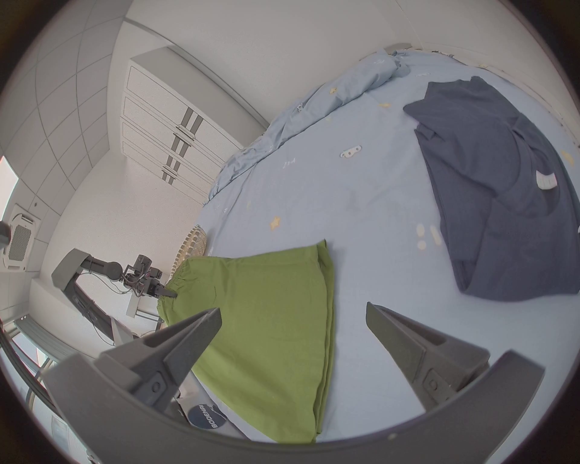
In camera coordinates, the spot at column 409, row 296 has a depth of 13.0 centimeters.
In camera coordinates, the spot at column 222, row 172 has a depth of 107.9 centimeters.
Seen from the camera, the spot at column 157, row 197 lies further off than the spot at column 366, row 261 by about 190.6 centimeters.
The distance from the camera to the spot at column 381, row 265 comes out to 16.7 centimeters.
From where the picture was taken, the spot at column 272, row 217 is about 38.8 centimeters away.
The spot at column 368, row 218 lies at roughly 20.8 centimeters from the camera.
